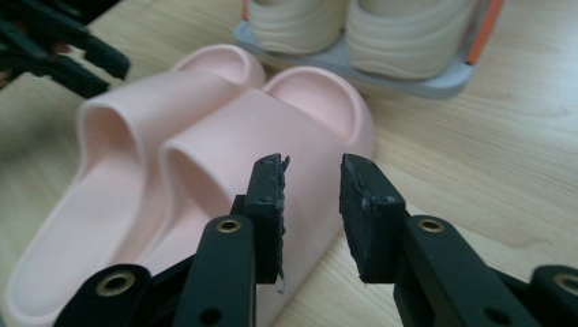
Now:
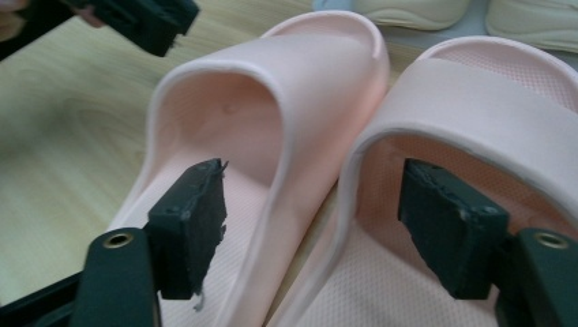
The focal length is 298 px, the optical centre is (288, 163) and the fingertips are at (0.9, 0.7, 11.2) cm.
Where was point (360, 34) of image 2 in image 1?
[241, 63]
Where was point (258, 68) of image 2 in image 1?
[118, 107]
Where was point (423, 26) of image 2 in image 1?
[294, 52]
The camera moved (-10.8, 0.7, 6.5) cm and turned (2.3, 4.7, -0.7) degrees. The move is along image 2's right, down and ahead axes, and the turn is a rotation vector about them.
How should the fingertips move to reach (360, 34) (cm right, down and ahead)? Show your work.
Match in image 1: (241, 63)
Lens distortion: small
With the camera's turn undone = (241, 63) rotated by (-2.3, -4.7, 0.7) degrees = (217, 74)
Disparity in x = 217 - 360 = -143 px
Pixels from centre = 217 - 288 = -71 px
Depth = (focal length × move right - pixels from centre × move ahead) / disparity = (298 × (-10.8) - (-71) × 6.5) / (-143) = (-3218.4 - (-461.5)) / (-143) = -2756.9 / (-143) = 19.3 cm
Right of the camera = (x - centre x) × depth / focal length = (360 - 288) × 19.3 / 298 = 4.7 cm
Down from the camera = (y - centre y) × depth / focal length = (34 - 163) × 19.3 / 298 = -8.4 cm
From the fingertips = (right, down, depth) - fingertips = (4.7, -8.4, 19.3) - (0.9, 0.7, 11.2) = (3.8, -9.1, 8.1) cm
Would the fingertips close on that exact spot? no
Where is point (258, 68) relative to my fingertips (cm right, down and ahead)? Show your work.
Match in image 1: (118, 107)
Lens distortion: small
With the camera's turn undone = (118, 107) rotated by (-2.3, -4.7, 0.7) degrees = (86, 114)
Disparity in x = 86 - 258 = -172 px
Pixels from centre = 86 - 288 = -202 px
Depth = (focal length × move right - pixels from centre × move ahead) / disparity = (298 × (-10.8) - (-202) × 6.5) / (-172) = (-3218.4 - (-1313)) / (-172) = -1905.4 / (-172) = 11.1 cm
Right of the camera = (x - centre x) × depth / focal length = (258 - 288) × 11.1 / 298 = -1.1 cm
Down from the camera = (y - centre y) × depth / focal length = (68 - 163) × 11.1 / 298 = -3.5 cm
From the fingertips = (right, down, depth) - fingertips = (-1.1, -3.5, 11.1) - (0.9, 0.7, 11.2) = (-2.0, -4.2, -0.1) cm
Would the fingertips close on that exact spot? no
